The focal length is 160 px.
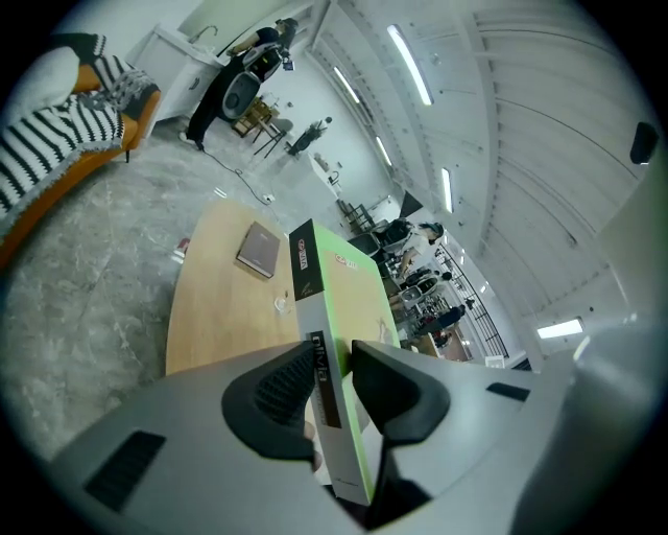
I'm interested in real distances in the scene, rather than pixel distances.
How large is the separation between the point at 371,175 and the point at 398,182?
104.8 centimetres

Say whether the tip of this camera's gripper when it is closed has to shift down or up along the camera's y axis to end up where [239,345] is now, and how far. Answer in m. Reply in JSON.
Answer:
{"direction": "down", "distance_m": 0.189}

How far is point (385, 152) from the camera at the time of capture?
15.452ft

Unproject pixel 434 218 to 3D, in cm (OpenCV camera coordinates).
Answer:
(344.7, -151.6, 464.6)

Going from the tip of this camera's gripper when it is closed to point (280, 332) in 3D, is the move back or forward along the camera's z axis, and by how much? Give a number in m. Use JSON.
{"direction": "forward", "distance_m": 0.443}

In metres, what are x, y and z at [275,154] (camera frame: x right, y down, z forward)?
(-1.327, -2.589, 3.168)

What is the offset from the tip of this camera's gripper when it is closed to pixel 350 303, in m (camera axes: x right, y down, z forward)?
(0.007, -0.021, 0.016)

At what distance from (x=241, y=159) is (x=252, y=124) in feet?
3.428

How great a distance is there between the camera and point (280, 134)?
7.256ft

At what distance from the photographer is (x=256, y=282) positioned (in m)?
0.583

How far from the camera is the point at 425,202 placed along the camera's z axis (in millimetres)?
4697

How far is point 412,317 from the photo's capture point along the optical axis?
3.949 m

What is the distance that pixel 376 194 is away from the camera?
18.089 ft

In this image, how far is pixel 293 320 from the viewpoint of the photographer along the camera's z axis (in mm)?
644

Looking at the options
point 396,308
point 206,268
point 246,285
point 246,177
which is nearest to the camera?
point 206,268

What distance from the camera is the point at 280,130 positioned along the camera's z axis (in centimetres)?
225.8

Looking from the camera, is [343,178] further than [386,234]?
Yes

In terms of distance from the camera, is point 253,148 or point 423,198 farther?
point 423,198

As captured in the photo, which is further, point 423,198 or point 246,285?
point 423,198

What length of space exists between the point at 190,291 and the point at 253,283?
9.11 inches

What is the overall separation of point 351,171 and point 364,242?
14.789 feet

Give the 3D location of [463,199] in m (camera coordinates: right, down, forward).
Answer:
(3.043, -1.500, 2.864)

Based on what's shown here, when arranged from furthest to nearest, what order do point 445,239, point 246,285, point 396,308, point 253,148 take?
point 445,239 > point 396,308 > point 253,148 > point 246,285

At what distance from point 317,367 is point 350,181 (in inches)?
239.01

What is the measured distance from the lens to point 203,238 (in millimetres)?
467

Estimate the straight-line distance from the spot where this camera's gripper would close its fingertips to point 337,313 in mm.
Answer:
18

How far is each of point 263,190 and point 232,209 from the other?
5.139 ft
